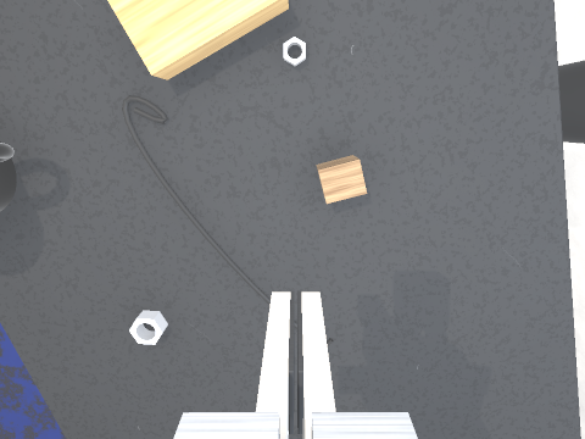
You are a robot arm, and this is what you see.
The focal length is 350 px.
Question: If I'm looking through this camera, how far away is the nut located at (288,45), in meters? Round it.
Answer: 0.25 meters.

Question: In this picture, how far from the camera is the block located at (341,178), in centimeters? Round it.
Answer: 25 centimeters.

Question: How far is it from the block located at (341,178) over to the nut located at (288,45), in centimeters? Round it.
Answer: 10 centimeters.

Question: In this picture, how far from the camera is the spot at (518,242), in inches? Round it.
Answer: 11 inches.

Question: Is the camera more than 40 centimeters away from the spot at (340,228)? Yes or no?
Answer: No.

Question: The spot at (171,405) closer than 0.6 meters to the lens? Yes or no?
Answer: Yes.

